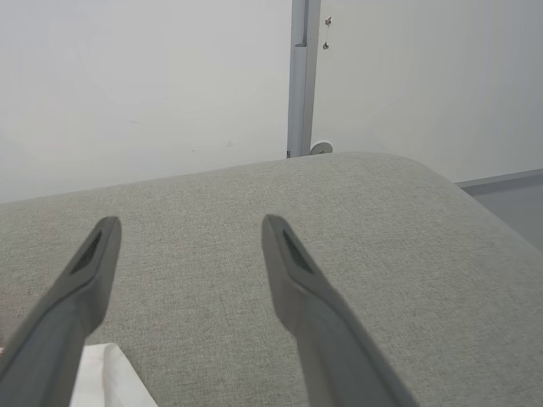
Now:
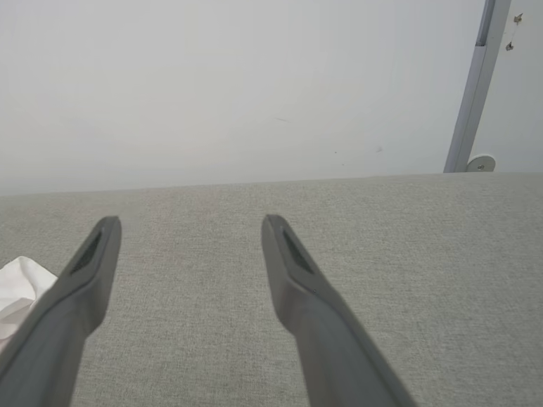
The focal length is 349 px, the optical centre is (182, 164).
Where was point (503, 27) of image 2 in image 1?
[317, 29]
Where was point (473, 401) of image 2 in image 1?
[255, 357]
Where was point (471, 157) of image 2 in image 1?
[312, 143]
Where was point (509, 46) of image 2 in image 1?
[325, 45]
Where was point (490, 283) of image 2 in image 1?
hidden
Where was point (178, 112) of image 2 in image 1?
[32, 122]
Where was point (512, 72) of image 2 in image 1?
[331, 67]
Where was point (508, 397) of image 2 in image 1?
[283, 348]
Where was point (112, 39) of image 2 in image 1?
out of view
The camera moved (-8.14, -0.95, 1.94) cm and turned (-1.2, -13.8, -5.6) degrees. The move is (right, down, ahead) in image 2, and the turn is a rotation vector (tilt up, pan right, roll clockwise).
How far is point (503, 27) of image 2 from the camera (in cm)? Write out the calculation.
In image 1: (317, 29)
Lens distortion: too large to triangulate
Depth by eye ≈ 47.7 cm
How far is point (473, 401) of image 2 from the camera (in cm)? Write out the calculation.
In image 1: (255, 357)
Lens distortion: too large to triangulate
Depth by eye ≈ 19.4 cm
